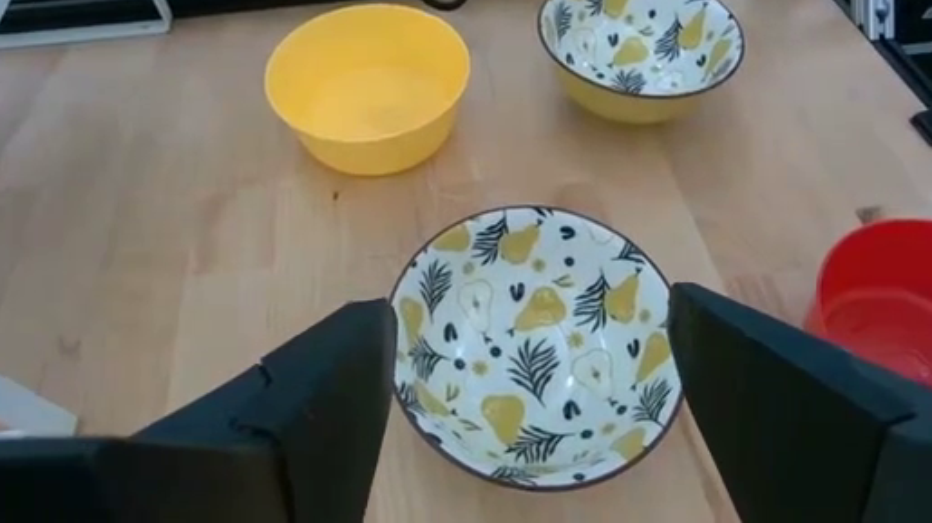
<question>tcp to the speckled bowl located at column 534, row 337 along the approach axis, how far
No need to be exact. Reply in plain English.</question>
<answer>The speckled bowl located at column 534, row 337: 6 inches.</answer>
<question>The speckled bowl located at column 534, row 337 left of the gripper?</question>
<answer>no</answer>
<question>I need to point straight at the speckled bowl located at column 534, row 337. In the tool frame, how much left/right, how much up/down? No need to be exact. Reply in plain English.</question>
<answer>Move the gripper 1 inch to the right and 4 inches down.</answer>
